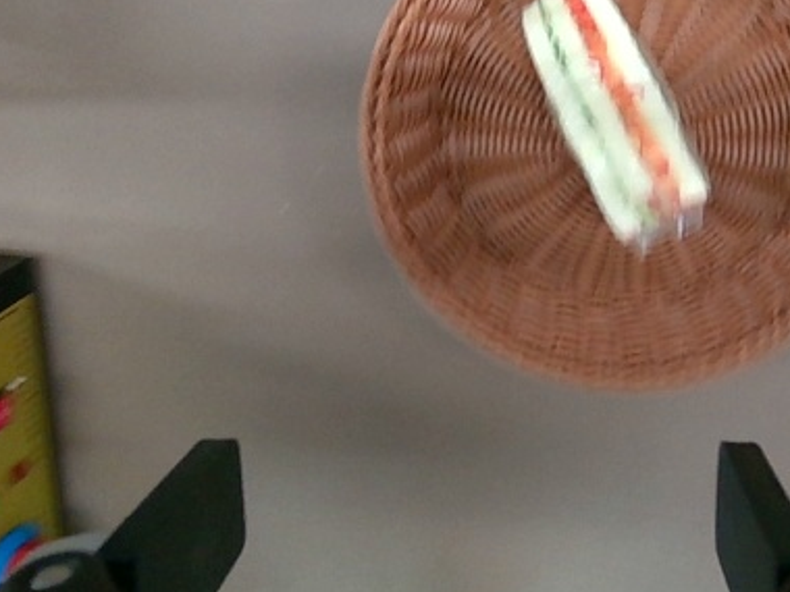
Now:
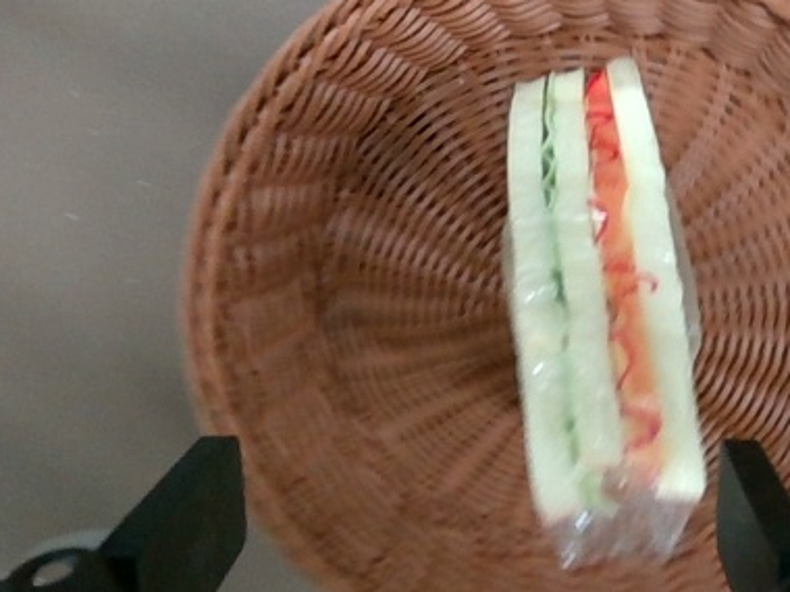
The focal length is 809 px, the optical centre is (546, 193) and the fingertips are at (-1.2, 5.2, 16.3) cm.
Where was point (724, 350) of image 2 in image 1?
[722, 125]
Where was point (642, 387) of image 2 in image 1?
[652, 148]
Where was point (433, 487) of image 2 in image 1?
[574, 289]
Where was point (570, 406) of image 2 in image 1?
[616, 175]
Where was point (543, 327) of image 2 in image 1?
[587, 139]
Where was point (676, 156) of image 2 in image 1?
[640, 9]
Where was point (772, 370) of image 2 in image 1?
[760, 128]
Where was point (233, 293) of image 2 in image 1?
[407, 205]
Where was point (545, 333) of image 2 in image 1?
[589, 142]
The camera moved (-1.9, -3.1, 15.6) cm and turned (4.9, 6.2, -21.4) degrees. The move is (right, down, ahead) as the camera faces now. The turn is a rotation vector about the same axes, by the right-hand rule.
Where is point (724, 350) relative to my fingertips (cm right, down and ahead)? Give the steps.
In image 1: (722, 125)
Lens distortion: small
Without the rotation = (722, 125) rotated by (-4.9, -6.2, 21.4) degrees = (634, 245)
Disparity in y = 245 − 350 = -105 px
Pixels from centre = 245 − 193 = 52 px
Depth = (focal length × move down − pixels from centre × move ahead) / disparity = (809 × (-3.1) − 52 × 15.6) / (-105) = (-2507.9 − 811.2) / (-105) = -3319.1 / (-105) = 31.6 cm
Right of the camera = (x − centre x) × depth / focal length = (724 − 546) × 31.6 / 809 = 7.0 cm
Down from the camera = (y − centre y) × depth / focal length = (350 − 193) × 31.6 / 809 = 6.1 cm
From the fingertips = (right, down, depth) − fingertips = (7.0, 6.1, 31.6) − (-1.2, 5.2, 16.3) = (8.2, 0.9, 15.3) cm
Between the fingers? no
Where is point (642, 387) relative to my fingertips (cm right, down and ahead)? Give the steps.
In image 1: (652, 148)
Lens distortion: small
Without the rotation = (652, 148) rotated by (-4.9, -6.2, 21.4) degrees = (562, 241)
Disparity in y = 241 − 387 = -146 px
Pixels from centre = 241 − 193 = 48 px
Depth = (focal length × move down − pixels from centre × move ahead) / disparity = (809 × (-3.1) − 48 × 15.6) / (-146) = (-2507.9 − 748.8) / (-146) = -3256.7 / (-146) = 22.3 cm
Right of the camera = (x − centre x) × depth / focal length = (642 − 546) × 22.3 / 809 = 2.6 cm
Down from the camera = (y − centre y) × depth / focal length = (387 − 193) × 22.3 / 809 = 5.3 cm
From the fingertips = (right, down, depth) − fingertips = (2.6, 5.3, 22.3) − (-1.2, 5.2, 16.3) = (3.8, 0.1, 6.0) cm
Between the fingers? no
